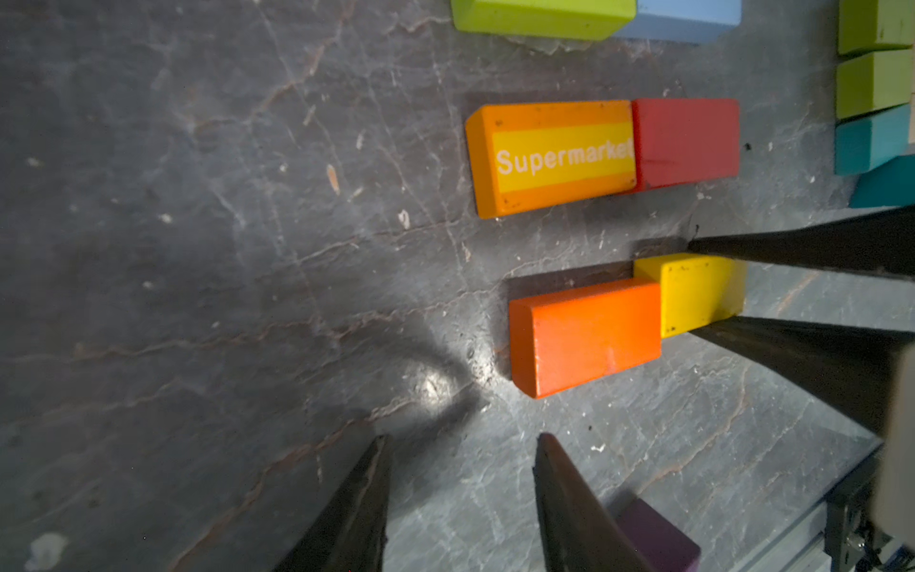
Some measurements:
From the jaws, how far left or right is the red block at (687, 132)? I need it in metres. 0.086 m right.
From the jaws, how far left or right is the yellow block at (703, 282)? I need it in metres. 0.101 m right.
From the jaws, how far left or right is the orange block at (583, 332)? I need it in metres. 0.041 m right.
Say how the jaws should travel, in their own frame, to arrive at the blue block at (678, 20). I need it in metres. It's 0.079 m right, 0.114 m up and 0.080 m forward.
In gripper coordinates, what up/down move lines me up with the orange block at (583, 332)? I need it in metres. You'd move 0.023 m up.
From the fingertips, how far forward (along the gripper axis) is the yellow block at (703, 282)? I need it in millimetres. Approximately 56 mm.
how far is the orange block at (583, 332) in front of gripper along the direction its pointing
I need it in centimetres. 2.6 cm in the pointing direction.
